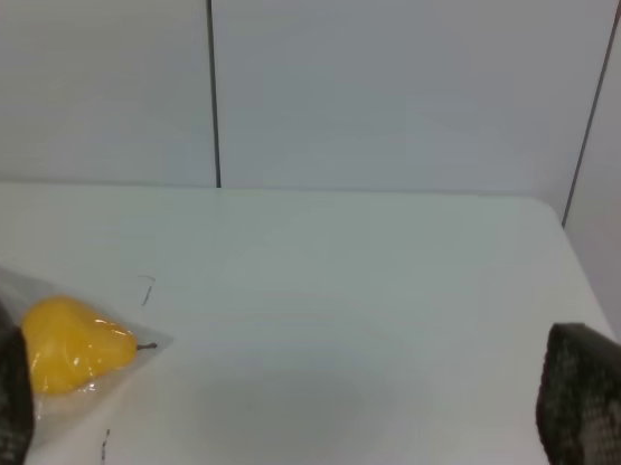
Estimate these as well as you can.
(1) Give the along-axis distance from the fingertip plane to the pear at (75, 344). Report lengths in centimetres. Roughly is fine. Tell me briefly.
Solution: The gripper's remaining advance to be level with the pear at (75, 344) is 34 cm.
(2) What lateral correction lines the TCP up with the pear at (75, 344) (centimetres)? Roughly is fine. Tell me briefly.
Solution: The TCP must translate sideways to align with the pear at (75, 344), by 15 cm left.
